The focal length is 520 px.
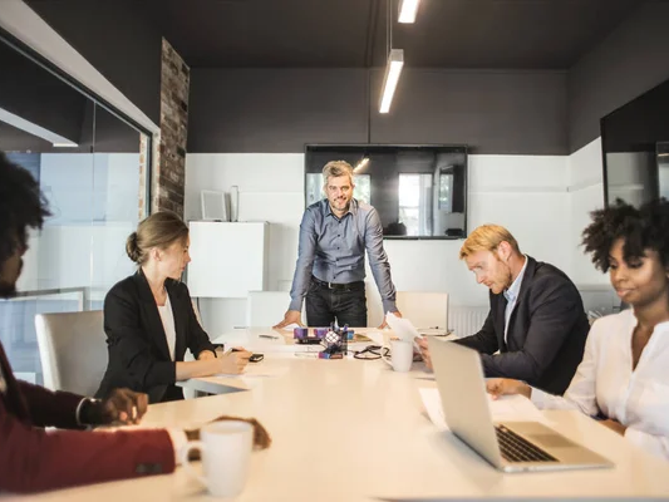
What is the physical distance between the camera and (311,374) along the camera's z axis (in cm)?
176

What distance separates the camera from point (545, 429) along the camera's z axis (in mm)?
1156

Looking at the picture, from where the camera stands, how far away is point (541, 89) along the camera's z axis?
187 inches

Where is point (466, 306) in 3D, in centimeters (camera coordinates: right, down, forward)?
(119, 50, 468)

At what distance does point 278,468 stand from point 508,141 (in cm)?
441

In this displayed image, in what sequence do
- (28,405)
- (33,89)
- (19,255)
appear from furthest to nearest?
(33,89) > (28,405) > (19,255)

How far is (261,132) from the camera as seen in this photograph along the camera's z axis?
15.8 feet

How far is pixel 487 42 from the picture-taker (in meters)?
4.22

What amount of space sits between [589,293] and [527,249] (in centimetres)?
78

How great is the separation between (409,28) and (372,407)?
3397mm

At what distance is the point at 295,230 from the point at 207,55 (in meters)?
1.70

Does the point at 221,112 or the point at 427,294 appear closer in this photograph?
the point at 427,294

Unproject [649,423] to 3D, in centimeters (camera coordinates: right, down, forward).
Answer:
(78, 42, 127)

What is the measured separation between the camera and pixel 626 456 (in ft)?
3.32

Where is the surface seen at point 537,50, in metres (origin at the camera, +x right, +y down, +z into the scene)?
(1.71, -1.68, 4.36)

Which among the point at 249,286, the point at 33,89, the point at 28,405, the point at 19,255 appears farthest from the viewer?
the point at 249,286

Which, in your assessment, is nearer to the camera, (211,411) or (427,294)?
(211,411)

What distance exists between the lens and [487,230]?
6.72 ft

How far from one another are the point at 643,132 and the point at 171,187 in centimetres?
353

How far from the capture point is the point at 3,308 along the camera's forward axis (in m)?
2.52

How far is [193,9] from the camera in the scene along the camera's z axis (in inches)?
149

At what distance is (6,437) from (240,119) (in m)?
4.31

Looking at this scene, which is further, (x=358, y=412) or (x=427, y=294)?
(x=427, y=294)
